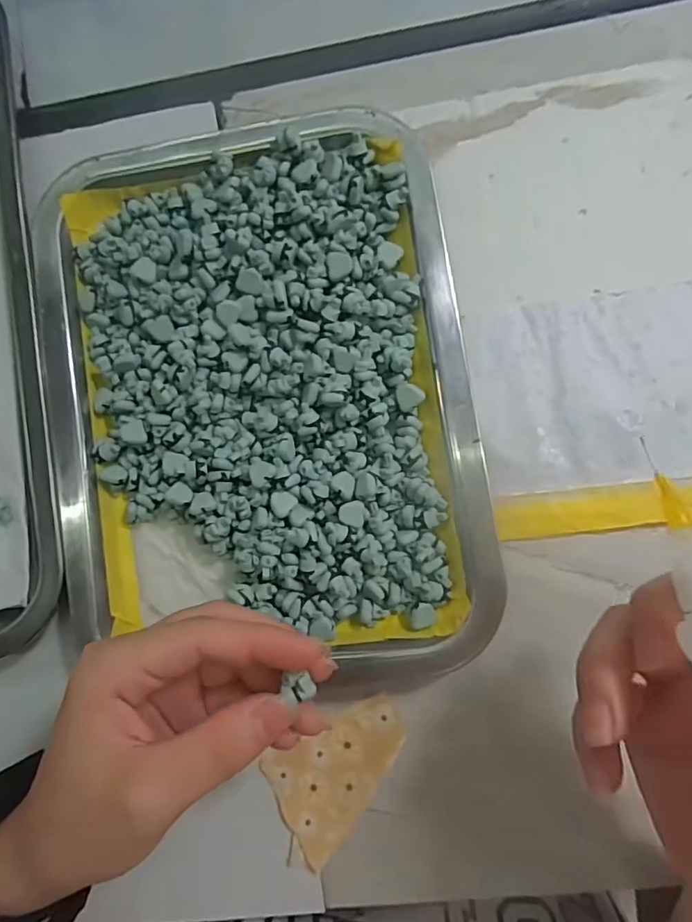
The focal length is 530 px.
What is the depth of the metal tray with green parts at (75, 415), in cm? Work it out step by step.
Edges: (344, 108), (348, 686)
Real span ~ 27.0 cm
Span in the image = sqrt((348 - 344)**2 + (686 - 108)**2) = 578 px
Distance = focal length * real span / span in the image = 530 * 27.0 / 578 = 24.8 cm
